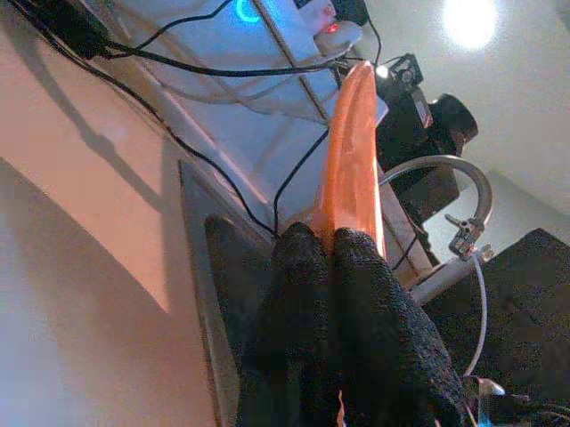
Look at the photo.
> Figure out whether the spot at pixel 384,290 or the spot at pixel 191,235 is nearer the camera.
spot at pixel 384,290
> Figure out whether the spot at pixel 182,353 or the spot at pixel 57,42 is nearer the camera.
spot at pixel 182,353
> Figure out whether the spot at pixel 446,396 or the spot at pixel 243,226 is nearer the camera.
spot at pixel 446,396
> Estimate the camera's range to the spot at pixel 144,19. I need it in cm. Leave out the unit.
40.1
> Say how far the spot at pixel 57,42 is from the spot at pixel 446,396. I need it in cm. Leave out the unit.
41.9
> Measure the spot at pixel 182,353 to the spot at pixel 243,226, straight line. I need it in cm. Leave out the unit.
31.9
